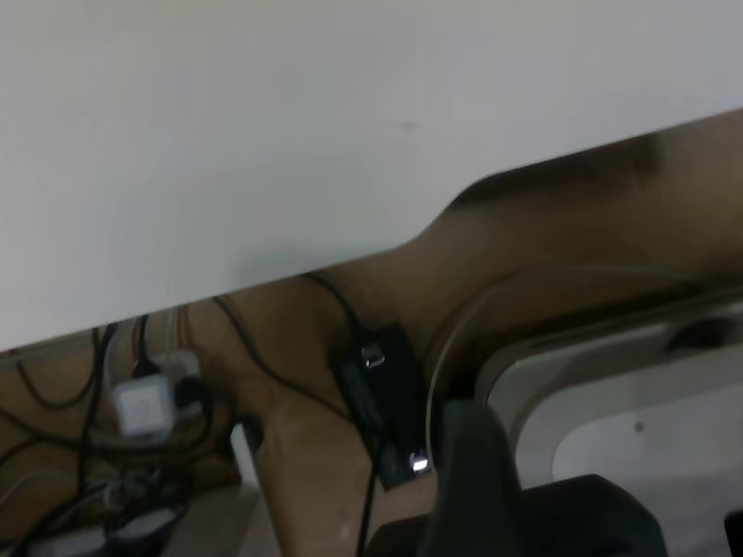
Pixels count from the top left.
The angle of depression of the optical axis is 86°.
